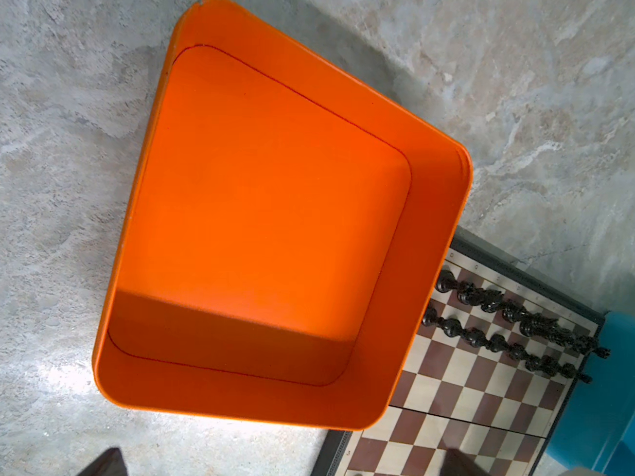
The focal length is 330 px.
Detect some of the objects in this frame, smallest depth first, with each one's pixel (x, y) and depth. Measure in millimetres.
black chess piece: [446, 281], 261 mm
black chess piece: [451, 327], 276 mm
black chess piece: [491, 299], 286 mm
black chess piece: [475, 337], 289 mm
black chess piece: [513, 312], 296 mm

